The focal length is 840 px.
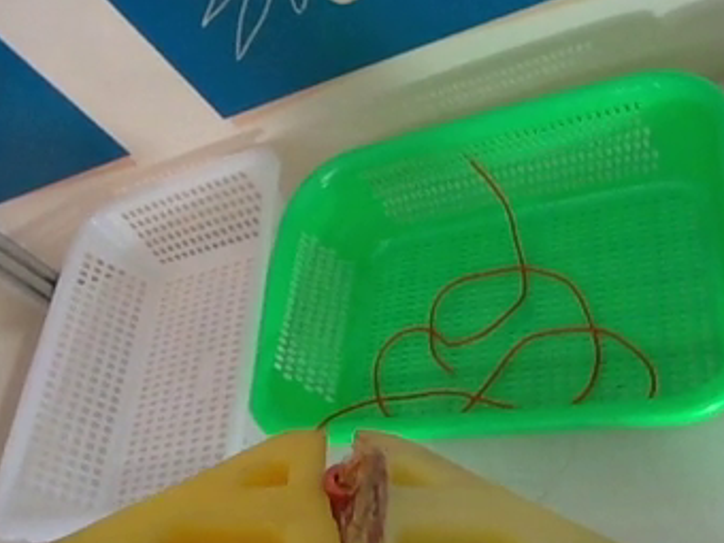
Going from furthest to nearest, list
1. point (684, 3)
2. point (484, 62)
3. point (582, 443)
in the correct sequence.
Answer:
point (484, 62)
point (684, 3)
point (582, 443)

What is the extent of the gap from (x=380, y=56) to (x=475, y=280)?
0.210 meters

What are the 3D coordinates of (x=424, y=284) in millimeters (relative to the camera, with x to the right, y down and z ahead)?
(54, 9, 737)

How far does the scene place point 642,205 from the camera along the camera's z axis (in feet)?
2.182

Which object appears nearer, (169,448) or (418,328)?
(418,328)

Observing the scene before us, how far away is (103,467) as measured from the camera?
80.7 centimetres

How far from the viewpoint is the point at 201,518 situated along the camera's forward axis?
0.245 feet

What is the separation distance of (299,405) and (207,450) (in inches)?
5.32

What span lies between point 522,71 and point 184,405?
0.441m

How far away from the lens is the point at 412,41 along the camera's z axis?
0.704 metres

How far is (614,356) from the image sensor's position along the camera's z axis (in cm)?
61.6

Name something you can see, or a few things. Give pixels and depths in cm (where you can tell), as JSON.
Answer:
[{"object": "red cable", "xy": [341, 480]}, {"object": "green basket", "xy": [292, 307], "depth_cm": 70.0}]

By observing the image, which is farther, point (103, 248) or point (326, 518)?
point (103, 248)

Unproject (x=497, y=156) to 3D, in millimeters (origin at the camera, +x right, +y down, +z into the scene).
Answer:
(111, -95, 687)

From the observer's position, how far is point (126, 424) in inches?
32.75

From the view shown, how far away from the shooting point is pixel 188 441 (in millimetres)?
782

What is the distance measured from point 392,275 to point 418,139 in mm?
131

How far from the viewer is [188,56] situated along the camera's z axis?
0.738m
